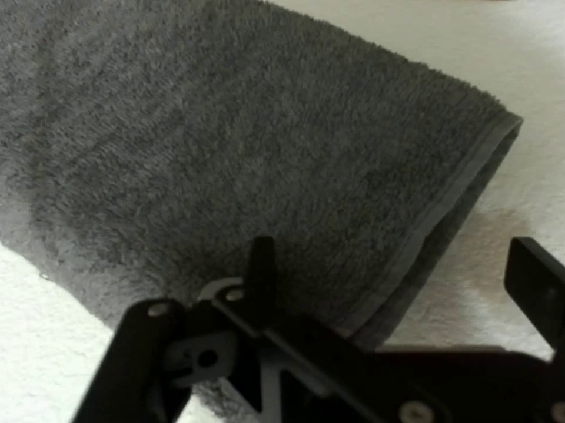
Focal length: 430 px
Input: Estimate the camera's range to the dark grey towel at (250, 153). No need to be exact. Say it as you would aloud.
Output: eighteen centimetres
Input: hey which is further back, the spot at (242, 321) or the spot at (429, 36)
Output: the spot at (429, 36)
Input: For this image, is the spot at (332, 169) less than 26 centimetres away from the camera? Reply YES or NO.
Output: YES
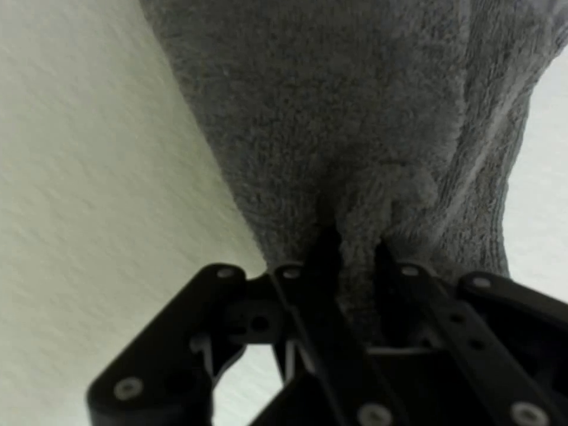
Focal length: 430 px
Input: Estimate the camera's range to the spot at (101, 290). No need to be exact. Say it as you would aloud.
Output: nineteen centimetres
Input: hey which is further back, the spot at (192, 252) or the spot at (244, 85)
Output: the spot at (192, 252)
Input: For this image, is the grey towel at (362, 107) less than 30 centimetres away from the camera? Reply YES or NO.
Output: YES
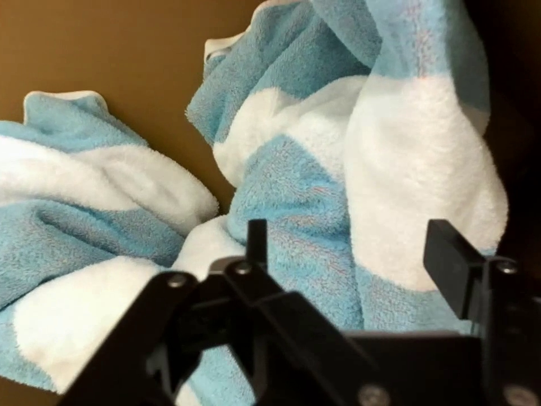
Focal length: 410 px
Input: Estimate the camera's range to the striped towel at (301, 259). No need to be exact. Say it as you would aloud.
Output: twenty-four centimetres
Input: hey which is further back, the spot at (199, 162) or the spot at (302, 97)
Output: the spot at (199, 162)
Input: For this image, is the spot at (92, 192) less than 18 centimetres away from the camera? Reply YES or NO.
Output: NO
